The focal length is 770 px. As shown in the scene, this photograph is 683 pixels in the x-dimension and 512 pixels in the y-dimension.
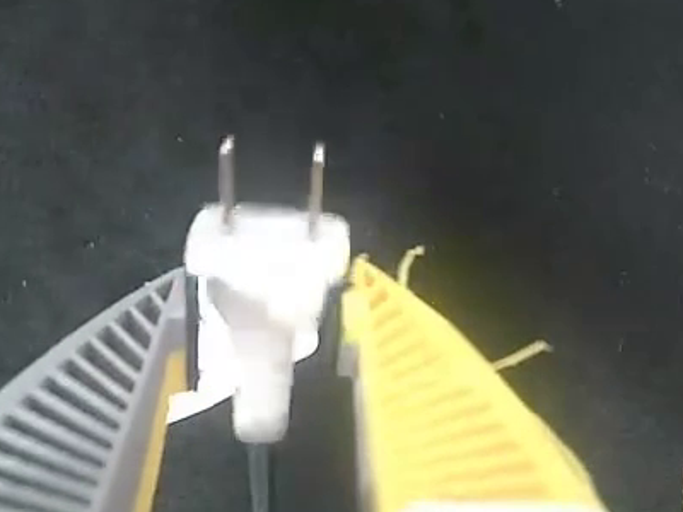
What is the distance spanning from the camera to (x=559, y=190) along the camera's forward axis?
0.675ft

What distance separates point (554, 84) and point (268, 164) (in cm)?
7.6

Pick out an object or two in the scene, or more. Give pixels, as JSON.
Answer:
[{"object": "white two-prong plug", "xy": [267, 248]}]

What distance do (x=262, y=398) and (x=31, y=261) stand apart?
0.325ft

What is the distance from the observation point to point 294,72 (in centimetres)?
19.8

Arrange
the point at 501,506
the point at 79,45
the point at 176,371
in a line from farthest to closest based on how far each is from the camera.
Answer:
1. the point at 79,45
2. the point at 176,371
3. the point at 501,506

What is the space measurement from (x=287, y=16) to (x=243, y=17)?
12mm

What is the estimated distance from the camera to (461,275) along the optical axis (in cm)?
20.7

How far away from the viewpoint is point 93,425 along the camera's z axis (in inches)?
3.66

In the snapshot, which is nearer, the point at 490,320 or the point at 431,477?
the point at 431,477

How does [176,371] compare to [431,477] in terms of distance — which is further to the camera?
[176,371]

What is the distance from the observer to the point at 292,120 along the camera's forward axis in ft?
0.656

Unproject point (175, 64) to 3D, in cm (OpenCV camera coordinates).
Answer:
(-4.3, -5.0, 19.6)

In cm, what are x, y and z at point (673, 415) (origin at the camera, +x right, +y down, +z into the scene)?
(8.6, 4.1, 21.5)

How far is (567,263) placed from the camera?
20.8 centimetres

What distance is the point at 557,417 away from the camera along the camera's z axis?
0.213 metres

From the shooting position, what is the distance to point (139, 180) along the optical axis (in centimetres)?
19.9

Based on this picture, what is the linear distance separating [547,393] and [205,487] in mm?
93
